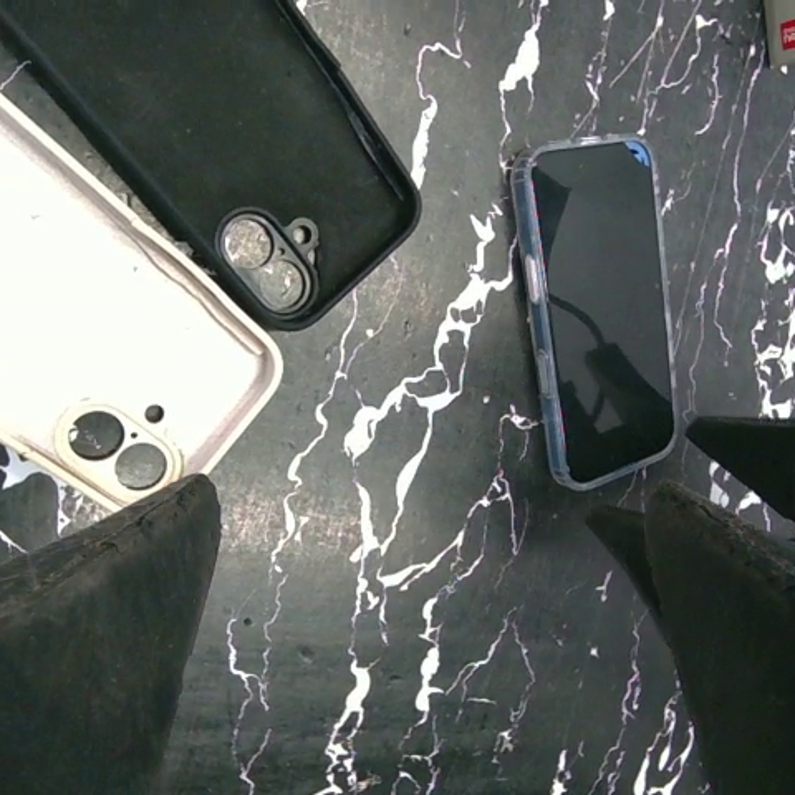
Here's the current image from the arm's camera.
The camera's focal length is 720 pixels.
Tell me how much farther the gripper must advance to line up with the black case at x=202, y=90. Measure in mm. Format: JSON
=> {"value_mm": 137}
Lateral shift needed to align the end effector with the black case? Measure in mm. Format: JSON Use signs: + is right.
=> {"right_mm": -73}
